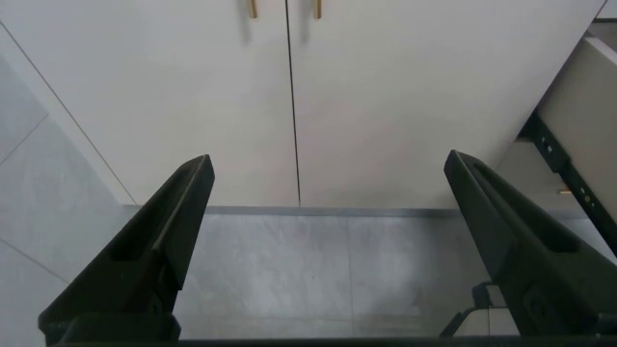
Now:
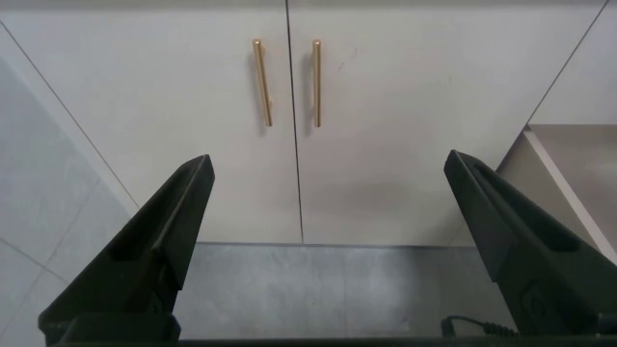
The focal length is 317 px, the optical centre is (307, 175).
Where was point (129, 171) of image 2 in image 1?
[84, 101]
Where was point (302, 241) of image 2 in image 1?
[299, 204]
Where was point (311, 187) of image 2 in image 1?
[309, 125]
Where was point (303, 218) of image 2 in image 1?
[300, 171]
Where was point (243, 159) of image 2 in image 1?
[223, 82]
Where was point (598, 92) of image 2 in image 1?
out of view
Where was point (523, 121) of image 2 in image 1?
[584, 18]
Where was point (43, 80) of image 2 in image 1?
out of view
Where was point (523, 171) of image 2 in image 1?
[576, 91]
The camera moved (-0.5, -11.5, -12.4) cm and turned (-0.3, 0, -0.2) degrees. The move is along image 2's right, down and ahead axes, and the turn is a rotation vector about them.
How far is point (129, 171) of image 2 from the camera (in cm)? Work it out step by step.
In image 1: (84, 101)
Lens distortion: small
With the camera's turn undone = (84, 101) rotated by (0.3, 0, 0.2) degrees = (84, 98)
Shift in y = 98 - 171 = -73 px
Pixels from centre = 98 - 175 = -77 px
Depth = (focal length · move down - pixels from centre · move ahead) / shift = (317 · (-11.5) - (-77) · (-12.4)) / (-73) = (-3645.5 - 954.8) / (-73) = -4600.3 / (-73) = 63.0 cm
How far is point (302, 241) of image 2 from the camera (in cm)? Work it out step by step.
In image 1: (299, 204)
Lens distortion: small
With the camera's turn undone = (299, 204) rotated by (0.3, 0, 0.2) degrees = (299, 202)
Shift in y = 202 - 241 = -39 px
Pixels from centre = 202 - 175 = 27 px
Depth = (focal length · move down - pixels from centre · move ahead) / shift = (317 · (-11.5) - 27 · (-12.4)) / (-39) = (-3645.5 - (-334.8)) / (-39) = -3310.7 / (-39) = 84.9 cm
